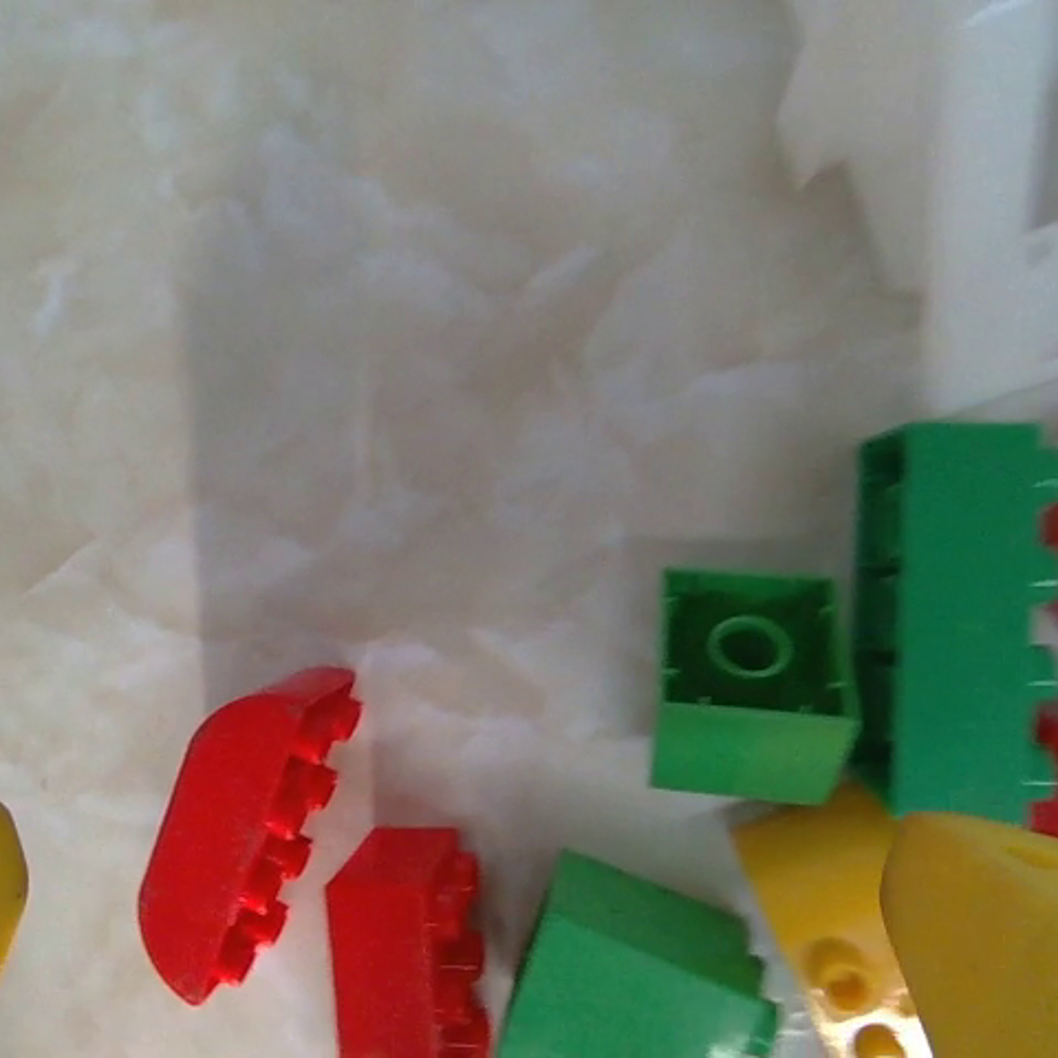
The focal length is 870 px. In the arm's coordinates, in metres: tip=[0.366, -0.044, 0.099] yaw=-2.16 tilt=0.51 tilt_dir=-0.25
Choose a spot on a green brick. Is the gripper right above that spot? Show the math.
Green brick: at (955, 567)
Where the gripper would land: (526, 710)
Offset right in the image ~ 0.070 m
Offset up in the image ~ 0.030 m
Image right, in the arm's axes = (cos(yaw), sin(yaw)) = (cos(-2.16), sin(-2.16)) = (-0.556, -0.831)
Image up, in the arm's axes = (-sin(yaw), cos(yaw)) = (0.831, -0.556)
Move = offset right * image right + offset up * image up = 0.070 * (-0.556, -0.831) + 0.030 * (0.831, -0.556) = (-0.014, -0.075) m
Target = tip + move = (0.366, -0.044) + (-0.014, -0.075) = (0.352, -0.119) m
Distance to move = sqrt((-0.014)**2 + (-0.075)**2) = 0.076 m
Lined up (within 0.02 m)? 0.076 >= 0.02, so no
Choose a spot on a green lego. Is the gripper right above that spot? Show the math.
Green lego: at (638, 970)
Where the gripper would land: (526, 710)
Offset right in the image ~ 0.022 m
Offset up in the image ~ -0.038 m
Image right, in the arm's axes = (cos(yaw), sin(yaw)) = (cos(-2.16), sin(-2.16)) = (-0.556, -0.831)
Image up, in the arm's axes = (-sin(yaw), cos(yaw)) = (0.831, -0.556)
Move = offset right * image right + offset up * image up = 0.022 * (-0.556, -0.831) + (-0.038) * (0.831, -0.556) = (-0.044, 0.003) m
Target = tip + move = (0.366, -0.044) + (-0.044, 0.003) = (0.322, -0.041) m
Distance to move = sqrt((-0.044)**2 + 0.003**2) = 0.044 m
Lined up (within 0.02 m)? 0.044 >= 0.02, so no
